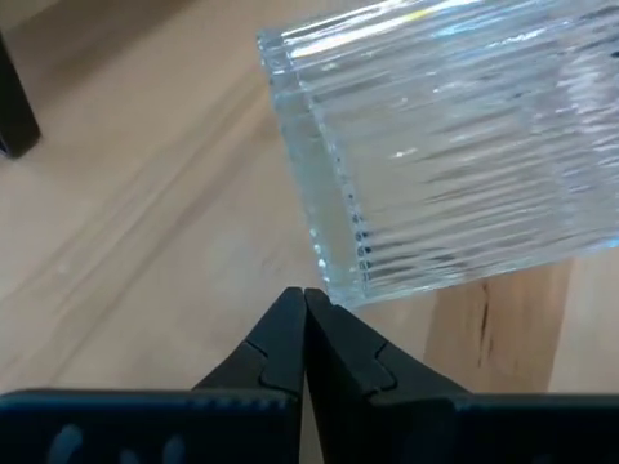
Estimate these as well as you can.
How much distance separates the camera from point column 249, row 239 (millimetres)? Depth: 119 millimetres.
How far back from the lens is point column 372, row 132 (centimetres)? 8.6 centimetres, roughly.
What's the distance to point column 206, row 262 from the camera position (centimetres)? Somewhere near 11.3 centimetres.
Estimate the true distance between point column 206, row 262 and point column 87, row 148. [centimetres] Around 5.1 centimetres.
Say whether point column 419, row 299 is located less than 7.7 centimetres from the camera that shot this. Nope.
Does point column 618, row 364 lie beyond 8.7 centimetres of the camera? Yep.
